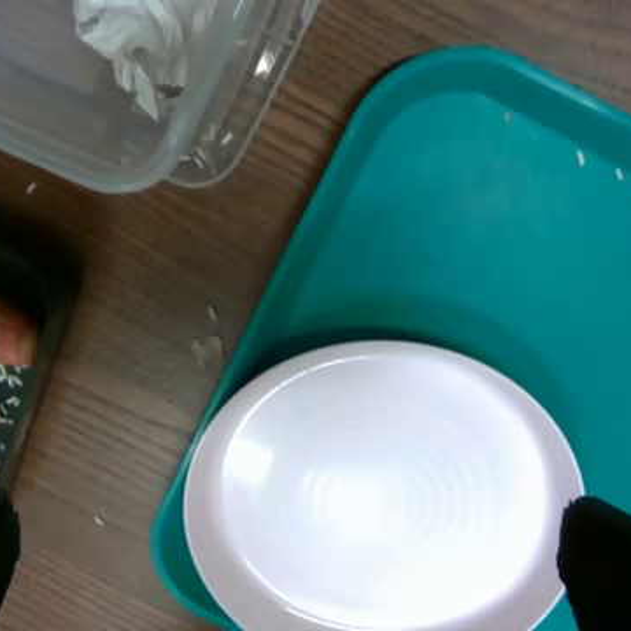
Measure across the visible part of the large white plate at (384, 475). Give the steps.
Real size ~ 19.0 cm
Edge pixels: (186, 486), (582, 486)
Size in the image = 582 - 186 = 396 px
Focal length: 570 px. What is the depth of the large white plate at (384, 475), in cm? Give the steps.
Depth = focal length * real size / size in the image = 570 * 19.0 / 396 = 27.3 cm
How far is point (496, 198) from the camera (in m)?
0.24
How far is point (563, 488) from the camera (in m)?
0.27
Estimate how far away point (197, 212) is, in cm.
25.9
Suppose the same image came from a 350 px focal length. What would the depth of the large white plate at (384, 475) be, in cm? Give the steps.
Depth = focal length * real size / size in the image = 350 * 19.0 / 396 = 16.8 cm
